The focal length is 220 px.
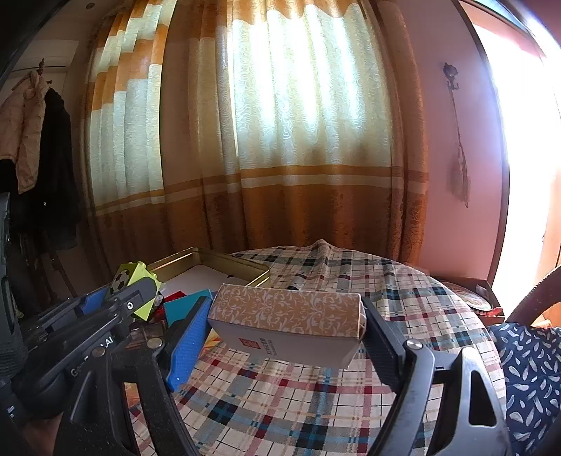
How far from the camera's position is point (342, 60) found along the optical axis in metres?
0.520

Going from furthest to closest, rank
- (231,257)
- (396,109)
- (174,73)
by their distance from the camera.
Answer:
(174,73), (396,109), (231,257)

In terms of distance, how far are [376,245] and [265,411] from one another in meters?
0.630

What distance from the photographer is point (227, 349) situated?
0.229 metres

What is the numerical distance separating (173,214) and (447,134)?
108.6cm

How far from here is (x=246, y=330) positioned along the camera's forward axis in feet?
0.318

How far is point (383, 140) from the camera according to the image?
0.547 m

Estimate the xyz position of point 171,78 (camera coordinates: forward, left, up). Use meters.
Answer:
(0.578, 0.438, 0.644)

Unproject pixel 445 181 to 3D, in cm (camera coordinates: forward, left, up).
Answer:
(61.6, -60.9, 22.6)

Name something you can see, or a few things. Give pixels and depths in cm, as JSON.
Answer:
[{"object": "green brick", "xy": [142, 273], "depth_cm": 14.6}, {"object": "checked tablecloth", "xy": [350, 385], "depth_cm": 16.5}, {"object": "flat tan box", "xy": [287, 310], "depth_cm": 9.7}]

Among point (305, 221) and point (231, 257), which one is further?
point (305, 221)

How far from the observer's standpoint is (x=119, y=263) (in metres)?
1.117

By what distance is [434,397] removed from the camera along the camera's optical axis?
118mm

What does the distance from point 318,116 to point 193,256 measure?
568 mm

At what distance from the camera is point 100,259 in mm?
1162

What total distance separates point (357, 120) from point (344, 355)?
74.0cm

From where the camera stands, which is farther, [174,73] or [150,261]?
[150,261]

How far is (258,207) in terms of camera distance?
74.1 cm
